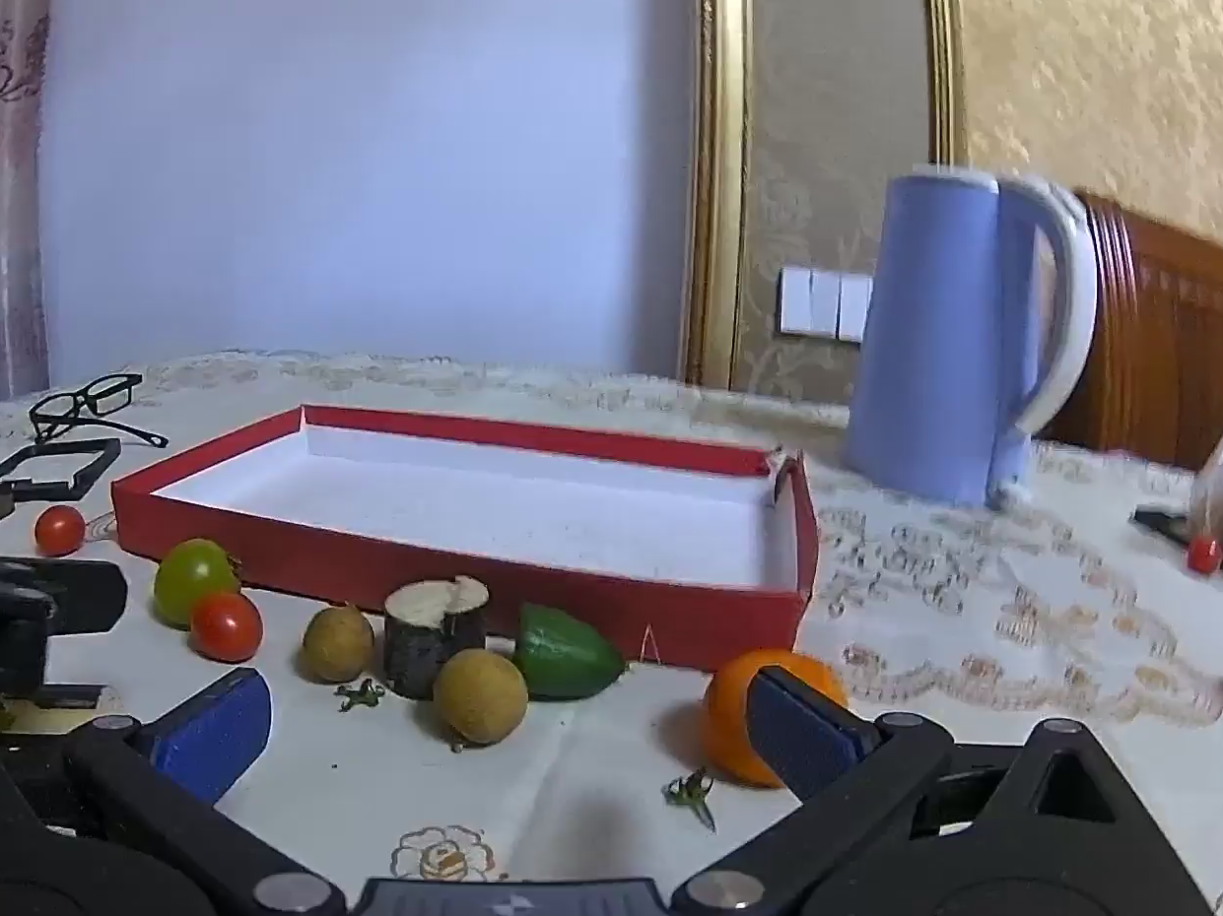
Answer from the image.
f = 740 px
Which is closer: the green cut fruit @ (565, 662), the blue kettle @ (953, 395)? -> the green cut fruit
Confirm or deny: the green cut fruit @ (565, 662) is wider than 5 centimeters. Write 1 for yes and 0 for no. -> 0
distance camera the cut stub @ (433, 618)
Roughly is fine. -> 23 centimeters
